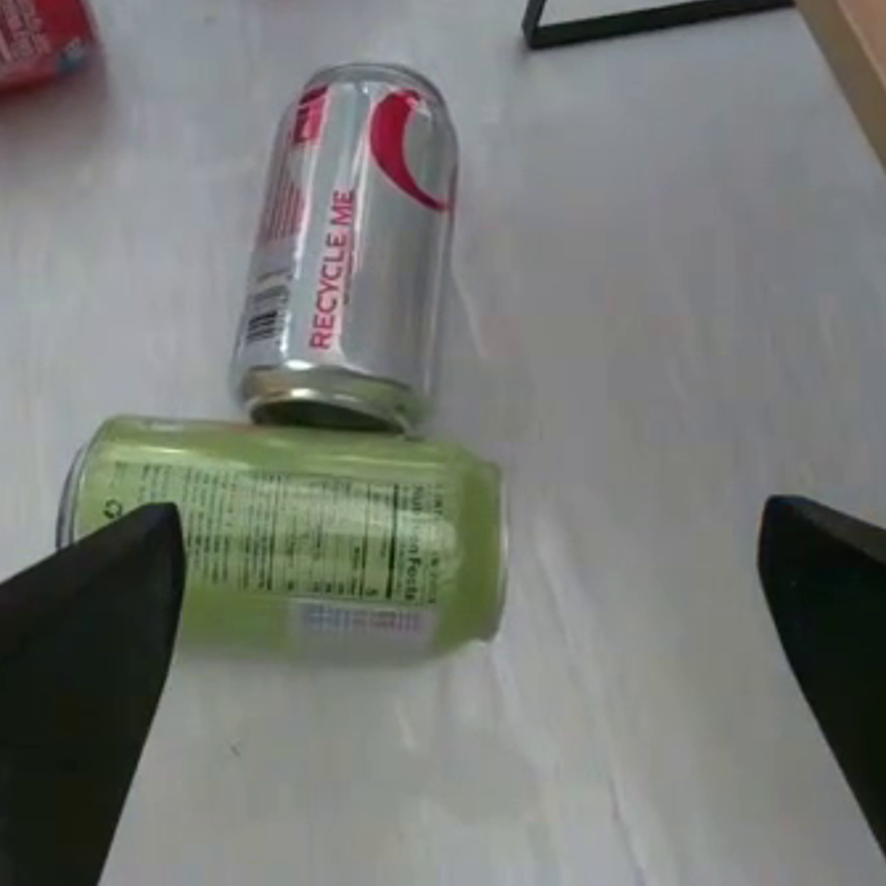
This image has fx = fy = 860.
the canned beverage near (331,371), width
(in meters) Reply in plain English. The canned beverage near (331,371) is approximately 0.060 m in width.
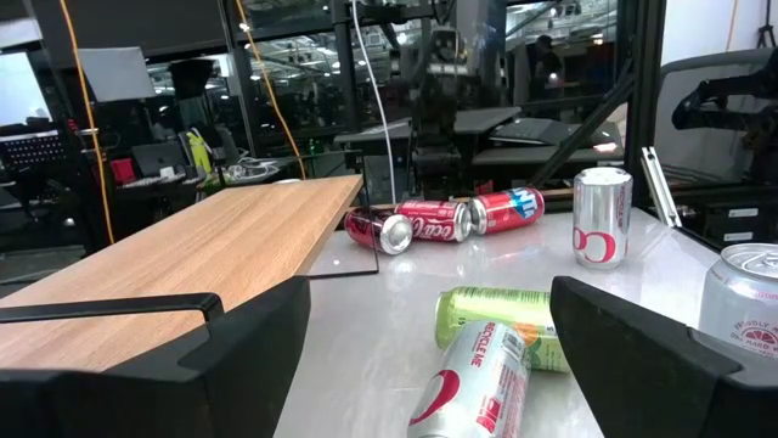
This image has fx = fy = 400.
the red can near (503,211), width
(in meters) Reply in plain English. The red can near (503,211) is approximately 0.064 m in width.
